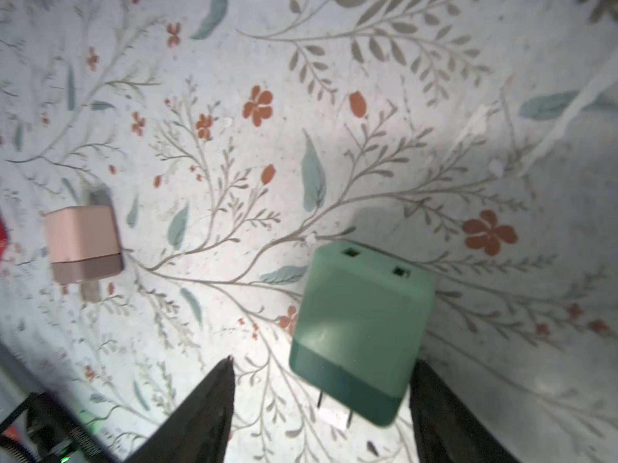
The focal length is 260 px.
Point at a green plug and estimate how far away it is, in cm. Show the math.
Pixel: (360, 320)
Endpoints: (298, 314), (418, 349)
Size in pixels = √((418 − 298)² + (349 − 314)²) = 125 px
True size ≈ 3.9 cm
Distance from the camera = focal length × true size ÷ size in pixels = 260 × 3.9 ÷ 125 = 8.1 cm
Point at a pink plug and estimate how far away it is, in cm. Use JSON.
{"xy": [81, 240], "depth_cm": 16.5}
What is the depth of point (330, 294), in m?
0.08
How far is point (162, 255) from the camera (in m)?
0.16
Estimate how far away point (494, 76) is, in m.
0.08
